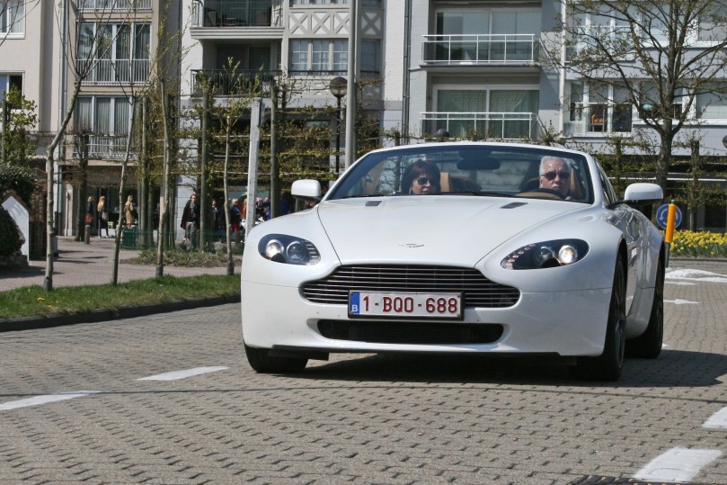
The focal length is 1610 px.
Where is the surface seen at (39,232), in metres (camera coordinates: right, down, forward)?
(-6.96, -0.21, 34.55)

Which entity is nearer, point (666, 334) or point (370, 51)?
point (666, 334)

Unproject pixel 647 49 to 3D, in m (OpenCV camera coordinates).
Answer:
(9.51, -6.44, 54.03)

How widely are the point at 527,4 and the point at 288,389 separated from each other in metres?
61.5

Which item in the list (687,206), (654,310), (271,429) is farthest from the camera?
(687,206)

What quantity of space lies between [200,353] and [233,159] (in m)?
41.4

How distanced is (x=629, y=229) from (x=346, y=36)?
57979mm

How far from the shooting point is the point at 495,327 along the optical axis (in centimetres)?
913

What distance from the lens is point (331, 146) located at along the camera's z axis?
6328 cm

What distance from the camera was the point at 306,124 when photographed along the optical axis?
67.1 m

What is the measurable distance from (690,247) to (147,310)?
33.4 metres

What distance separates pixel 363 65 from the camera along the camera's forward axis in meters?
69.3

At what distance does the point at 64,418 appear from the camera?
797cm

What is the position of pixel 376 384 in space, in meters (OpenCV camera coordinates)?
(0.07, 0.84, 9.47)

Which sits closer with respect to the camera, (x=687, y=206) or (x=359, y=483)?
(x=359, y=483)

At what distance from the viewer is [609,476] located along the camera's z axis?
6203 mm

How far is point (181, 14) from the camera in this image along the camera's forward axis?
70.5 m

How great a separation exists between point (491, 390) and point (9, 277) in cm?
1632

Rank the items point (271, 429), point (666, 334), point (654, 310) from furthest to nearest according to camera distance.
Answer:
1. point (666, 334)
2. point (654, 310)
3. point (271, 429)

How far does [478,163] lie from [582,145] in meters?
56.6

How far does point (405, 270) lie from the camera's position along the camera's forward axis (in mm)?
9031

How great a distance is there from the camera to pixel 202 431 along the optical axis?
7.42 metres

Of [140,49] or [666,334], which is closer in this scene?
[666,334]
